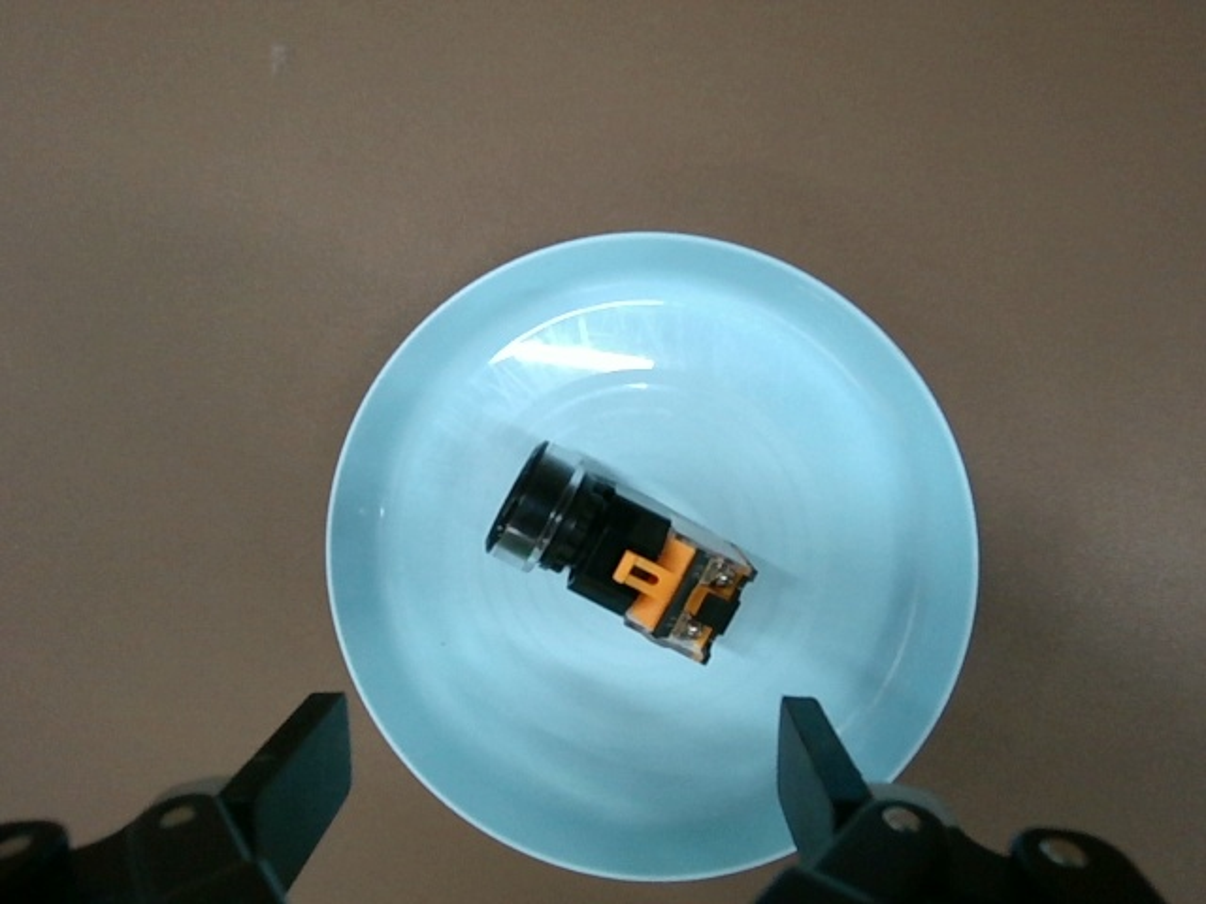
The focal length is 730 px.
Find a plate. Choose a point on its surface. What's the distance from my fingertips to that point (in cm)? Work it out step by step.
Where the fingertips would meet: at (563, 736), depth ≈ 16.4 cm
Plate: at (688, 362), depth ≈ 21.7 cm
Forward = object depth − fingertip depth = 21.7 − 16.4 = 5.3 cm
Right of the fingertips ≈ 3.4 cm
Down from the fingertips ≈ -9.1 cm
Total distance = √(forward² + right² + down²) = √(5.3² + 3.4² + (-9.1)²) = 11.1 cm
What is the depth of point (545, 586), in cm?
22.7
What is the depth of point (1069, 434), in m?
0.209
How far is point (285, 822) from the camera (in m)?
0.122
